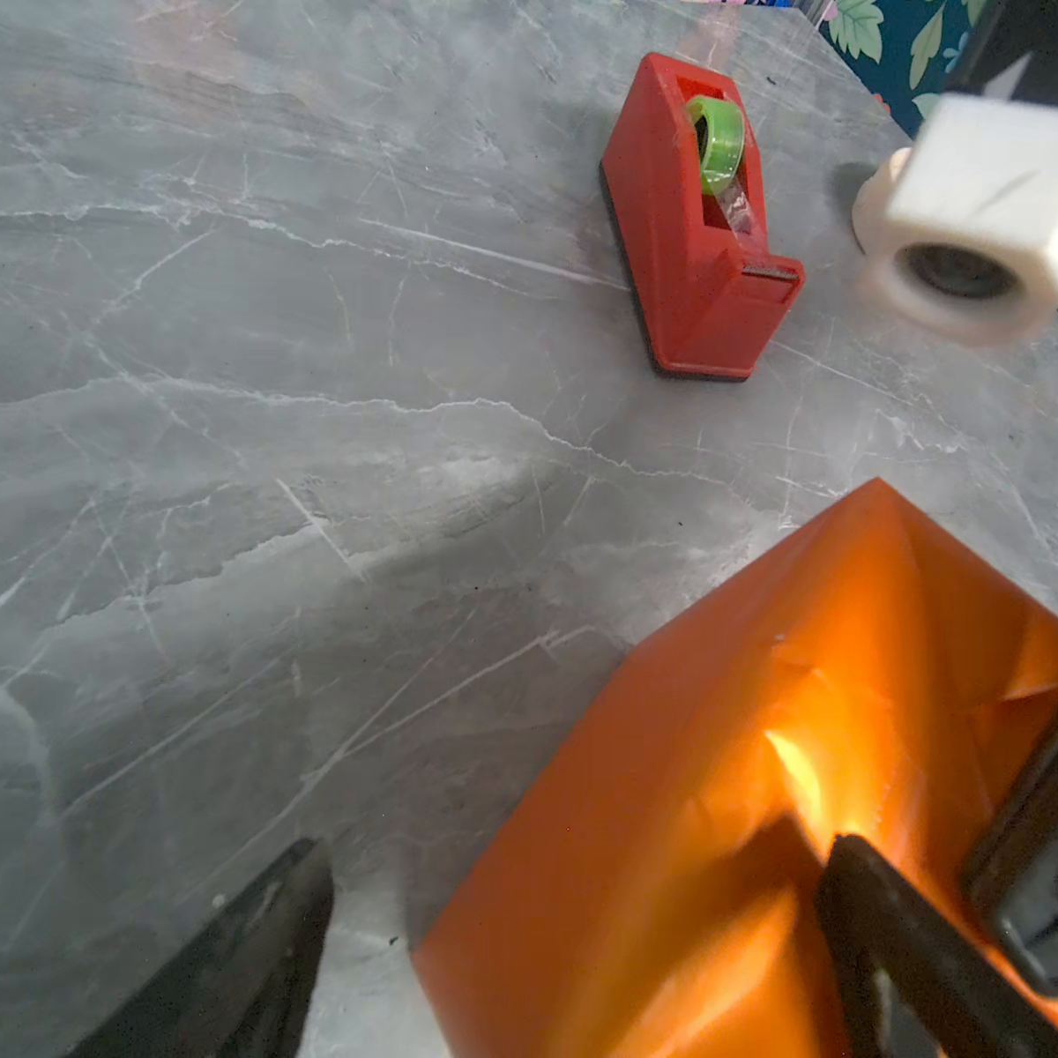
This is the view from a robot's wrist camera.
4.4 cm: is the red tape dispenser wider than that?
yes
